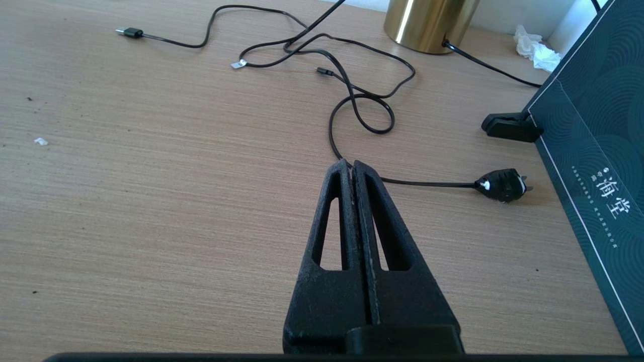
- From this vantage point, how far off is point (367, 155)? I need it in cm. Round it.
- 33 cm, roughly.
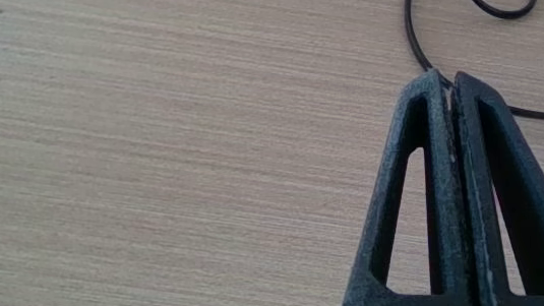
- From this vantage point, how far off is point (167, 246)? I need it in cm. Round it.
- 26 cm, roughly.
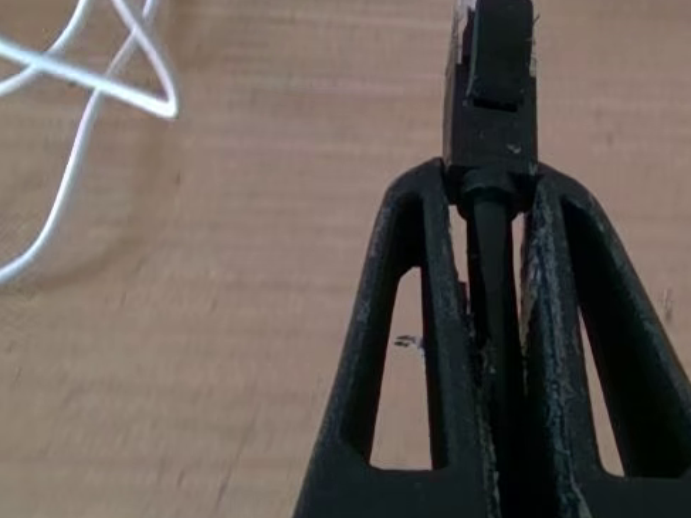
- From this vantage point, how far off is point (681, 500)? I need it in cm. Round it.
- 8 cm, roughly.
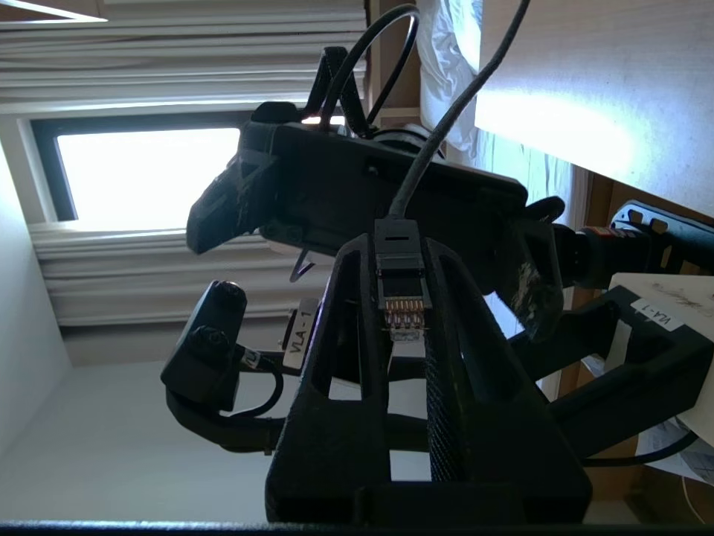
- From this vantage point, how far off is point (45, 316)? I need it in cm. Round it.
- 260 cm, roughly.
